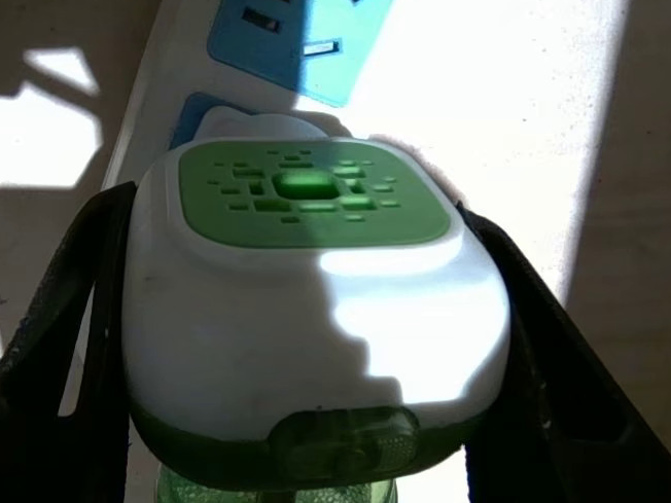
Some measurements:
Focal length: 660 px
farther-by the surface at [667, 290] vs the surface at [395, 30] = 0.053m.
depth reading for the surface at [614, 285] = 0.242m.
distance camera to the surface at [68, 111] = 0.185m.
the surface at [601, 223] distance from lens = 0.234m.
